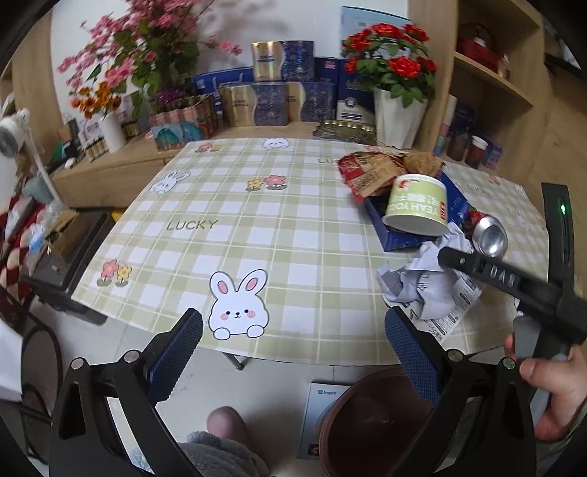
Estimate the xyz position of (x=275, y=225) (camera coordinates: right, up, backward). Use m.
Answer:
(-0.025, 0.027, -0.344)

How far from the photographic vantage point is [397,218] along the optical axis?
0.239m

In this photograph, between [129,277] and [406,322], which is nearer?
[406,322]

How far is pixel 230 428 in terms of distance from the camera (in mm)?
451

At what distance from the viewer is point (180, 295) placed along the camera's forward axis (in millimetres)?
260

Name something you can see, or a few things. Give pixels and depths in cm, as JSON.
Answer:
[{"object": "tablecloth", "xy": [234, 235], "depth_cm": 33.1}, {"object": "dark blue box", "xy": [394, 238], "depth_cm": 28.1}, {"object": "light green tub", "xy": [416, 209], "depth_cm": 21.4}]

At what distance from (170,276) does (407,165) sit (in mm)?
359

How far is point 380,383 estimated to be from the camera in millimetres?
370

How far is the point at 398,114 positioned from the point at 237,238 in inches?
22.73

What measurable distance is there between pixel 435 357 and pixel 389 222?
0.709ft

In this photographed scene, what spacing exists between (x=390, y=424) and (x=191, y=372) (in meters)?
0.610

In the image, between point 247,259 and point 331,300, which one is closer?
point 331,300

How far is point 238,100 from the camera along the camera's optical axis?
682mm

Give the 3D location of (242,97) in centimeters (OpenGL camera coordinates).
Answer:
(-17.6, 52.4, -67.0)

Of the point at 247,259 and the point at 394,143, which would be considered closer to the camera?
the point at 247,259

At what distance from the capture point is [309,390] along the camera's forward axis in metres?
0.531

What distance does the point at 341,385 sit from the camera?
59.0 cm

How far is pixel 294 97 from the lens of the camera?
0.700 meters
